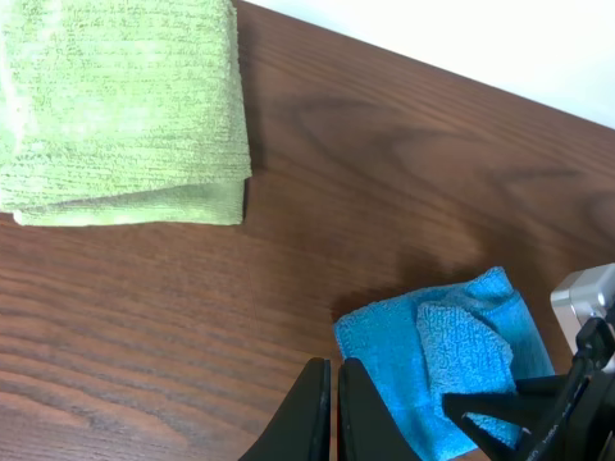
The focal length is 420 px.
how far away is pixel (x=326, y=318) from the camera in this shot
I need it in centimeters. Use a full sentence. Pixel (x=326, y=318) has a depth from the camera of 29.9 cm.
Tell me how far into the scene pixel (x=297, y=163) sits, measured from the camera. I need it in centimeters. Use a full sentence. From the lens, pixel (x=297, y=163) is about 33.2 cm away.
How much distance separates the camera from pixel (x=119, y=263)? I need it in centimeters. Use a full sentence. Pixel (x=119, y=263) is at a depth of 28.5 cm.
Camera-to-pixel (x=82, y=249) range? I need it in centimeters. Use a full sentence. The distance from the camera to pixel (x=82, y=249) is 28.4 cm.
In this picture, how far from the camera is pixel (x=122, y=31)? I need it in centimeters. Use a full sentence. Pixel (x=122, y=31) lies at roughly 24.2 cm from the camera.
Estimate depth: pixel (x=355, y=144). I need it in centimeters. Use a full sentence. Along the camera's viewing axis, pixel (x=355, y=144) is 34.7 cm out.
